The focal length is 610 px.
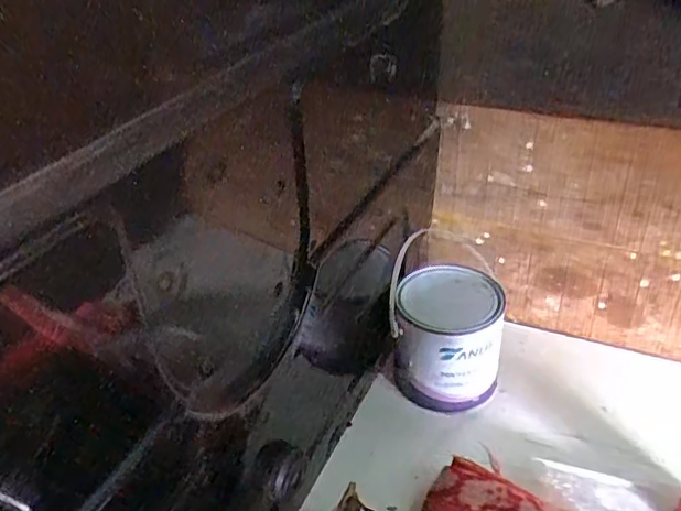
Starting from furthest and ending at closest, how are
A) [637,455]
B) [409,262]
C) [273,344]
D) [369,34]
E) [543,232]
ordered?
[409,262] > [543,232] > [637,455] > [369,34] > [273,344]

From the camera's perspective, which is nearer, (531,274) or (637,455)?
(637,455)

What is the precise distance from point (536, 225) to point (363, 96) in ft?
1.038

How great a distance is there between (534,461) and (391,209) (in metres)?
0.401

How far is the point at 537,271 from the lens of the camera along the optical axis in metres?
0.925

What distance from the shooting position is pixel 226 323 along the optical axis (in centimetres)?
63.0

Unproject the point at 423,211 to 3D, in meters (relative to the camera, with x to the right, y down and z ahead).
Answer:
(0.128, -0.067, 0.945)

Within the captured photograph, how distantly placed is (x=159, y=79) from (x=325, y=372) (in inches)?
19.89

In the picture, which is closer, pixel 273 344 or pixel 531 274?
pixel 273 344

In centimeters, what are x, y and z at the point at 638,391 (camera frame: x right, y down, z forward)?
(42.2, 19.3, 87.0)

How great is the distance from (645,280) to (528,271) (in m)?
0.159

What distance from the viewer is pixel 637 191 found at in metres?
0.800

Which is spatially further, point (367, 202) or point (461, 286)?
point (367, 202)

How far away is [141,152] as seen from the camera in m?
0.554

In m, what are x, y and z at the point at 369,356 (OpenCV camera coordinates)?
(0.042, 0.144, 0.877)

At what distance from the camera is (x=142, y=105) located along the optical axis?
546mm

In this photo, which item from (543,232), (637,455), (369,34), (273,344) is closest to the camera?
(273,344)

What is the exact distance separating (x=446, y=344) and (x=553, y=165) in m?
0.281

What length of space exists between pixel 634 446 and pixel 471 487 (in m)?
0.260

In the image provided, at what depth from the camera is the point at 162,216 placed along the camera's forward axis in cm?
58.6

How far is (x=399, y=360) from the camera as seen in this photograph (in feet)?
2.810

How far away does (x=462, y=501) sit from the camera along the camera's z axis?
0.677 m

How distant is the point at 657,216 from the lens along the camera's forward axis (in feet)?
2.658
